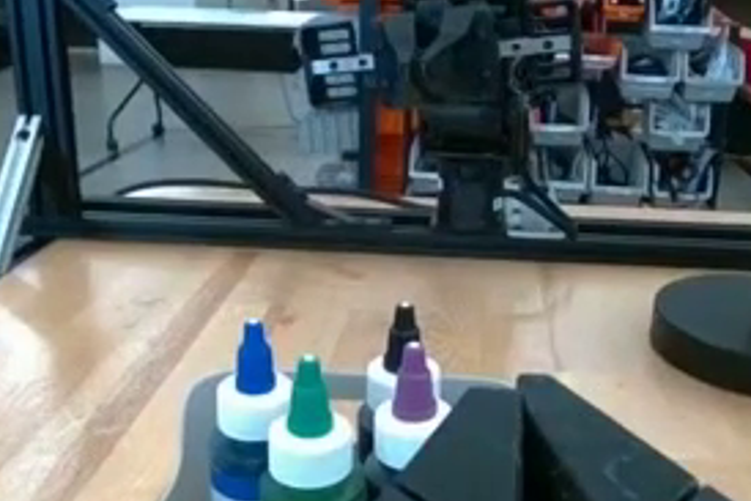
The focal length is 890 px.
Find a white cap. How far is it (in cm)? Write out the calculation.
Location: (305, 458)
Edge pixels: (269, 451), (354, 451)
Size in pixels = 354 - 269 = 85 px
True size ~ 2.7 cm
Distance = focal length * true size / size in pixels = 890 * 2.7 / 85 = 28.3 cm
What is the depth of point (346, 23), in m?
0.595
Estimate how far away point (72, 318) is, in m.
0.610
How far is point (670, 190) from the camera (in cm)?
228.8
